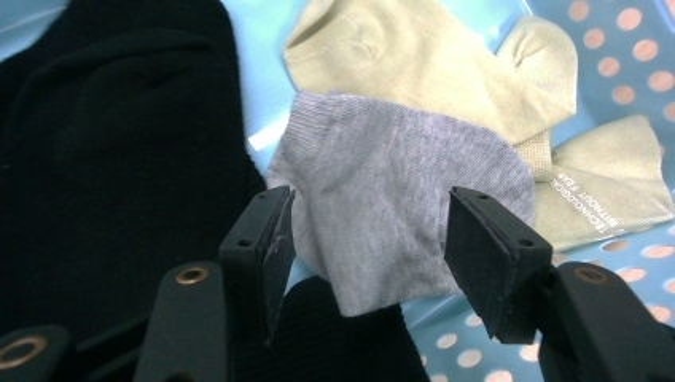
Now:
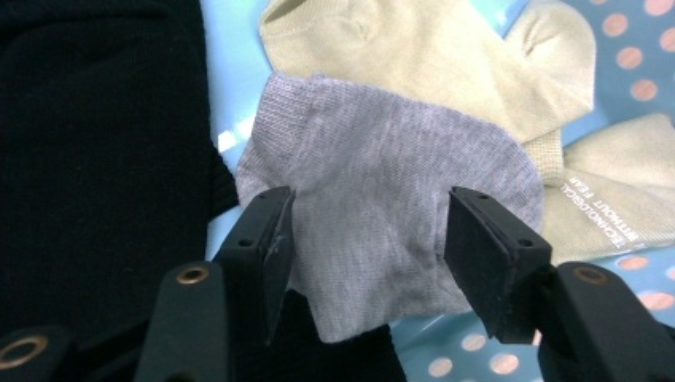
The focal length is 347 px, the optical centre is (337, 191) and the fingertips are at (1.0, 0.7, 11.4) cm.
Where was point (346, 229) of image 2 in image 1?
[362, 220]
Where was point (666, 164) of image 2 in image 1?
[645, 159]
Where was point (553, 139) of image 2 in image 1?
[542, 140]
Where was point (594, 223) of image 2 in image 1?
[580, 212]
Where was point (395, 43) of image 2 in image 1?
[399, 61]
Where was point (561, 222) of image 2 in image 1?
[551, 212]
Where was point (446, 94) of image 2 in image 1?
[445, 104]
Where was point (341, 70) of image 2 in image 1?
[353, 86]
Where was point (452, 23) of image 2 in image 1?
[449, 42]
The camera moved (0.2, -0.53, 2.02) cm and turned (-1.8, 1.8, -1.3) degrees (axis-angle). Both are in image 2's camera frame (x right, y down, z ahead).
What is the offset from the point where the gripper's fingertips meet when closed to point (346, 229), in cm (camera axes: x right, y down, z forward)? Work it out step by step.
In image 1: (362, 220)
Lens distortion: small
Without the rotation = (362, 220) rotated by (1.8, -1.8, 1.3) degrees = (350, 209)
Shift in y = 209 - 229 = -20 px
Pixels from centre = 209 - 191 = 18 px
Depth = (focal length * move down - pixels from centre * move ahead) / shift = (347 * (-0.53) - 18 * 2.02) / (-20) = (-183.91 - 36.36) / (-20) = -220.27 / (-20) = 11.0 cm
Right of the camera = (x - centre x) * depth / focal length = (346 - 337) * 11.0 / 347 = 0.3 cm
Down from the camera = (y - centre y) * depth / focal length = (229 - 191) * 11.0 / 347 = 1.2 cm
Offset = (right, down, depth) - fingertips = (0.3, 1.2, 11.0) - (1.0, 0.7, 11.4) = (-0.7, 0.5, -0.4) cm
Between the fingers? yes
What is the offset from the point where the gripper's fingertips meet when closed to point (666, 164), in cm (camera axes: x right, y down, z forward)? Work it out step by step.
In image 1: (645, 159)
Lens distortion: small
Without the rotation = (645, 159) rotated by (1.8, -1.8, 1.3) degrees = (628, 156)
Shift in x = 628 - 666 = -38 px
Pixels from centre = 628 - 337 = 291 px
Depth = (focal length * move right - pixels from centre * move ahead) / shift = (347 * 0.2 - 291 * 2.02) / (-38) = (69.4 - 587.82) / (-38) = -518.42 / (-38) = 13.6 cm
Right of the camera = (x - centre x) * depth / focal length = (666 - 337) * 13.6 / 347 = 12.9 cm
Down from the camera = (y - centre y) * depth / focal length = (164 - 191) * 13.6 / 347 = -1.1 cm
Offset = (right, down, depth) - fingertips = (12.9, -1.1, 13.6) - (1.0, 0.7, 11.4) = (11.9, -1.8, 2.2) cm
Between the fingers? no
